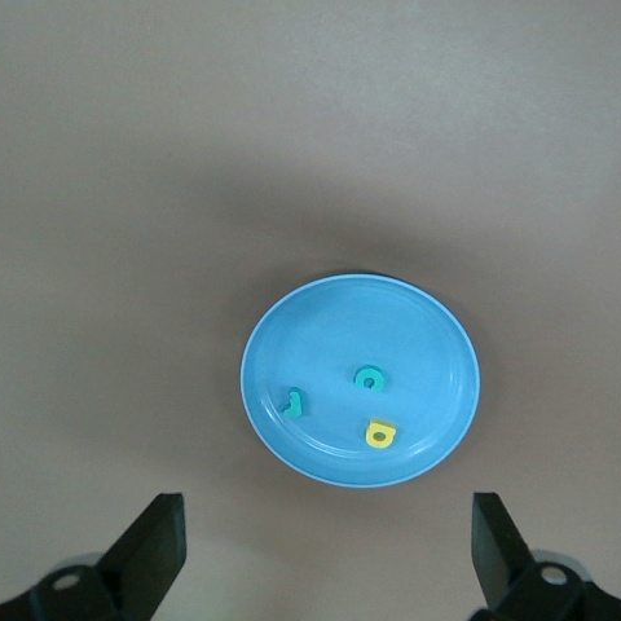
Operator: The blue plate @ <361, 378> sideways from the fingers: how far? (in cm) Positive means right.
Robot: +1.0
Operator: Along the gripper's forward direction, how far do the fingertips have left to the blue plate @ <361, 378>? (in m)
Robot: 0.266
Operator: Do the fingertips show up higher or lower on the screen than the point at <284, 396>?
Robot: lower
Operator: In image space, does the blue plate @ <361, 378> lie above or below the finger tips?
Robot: above
